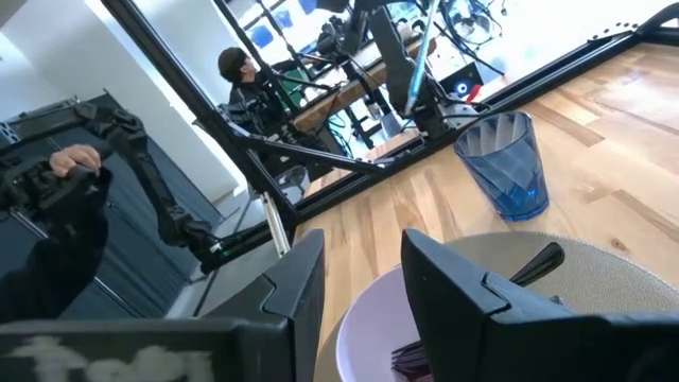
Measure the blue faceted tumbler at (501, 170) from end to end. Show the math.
Actual span ≈ 13.3 cm
Edge pixels: (488, 117), (514, 221)
Span in pixels = √((514 − 488)² + (221 − 117)²) = 107 px
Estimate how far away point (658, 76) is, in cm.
48.3
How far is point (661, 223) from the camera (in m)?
0.33
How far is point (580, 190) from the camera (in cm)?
40.9
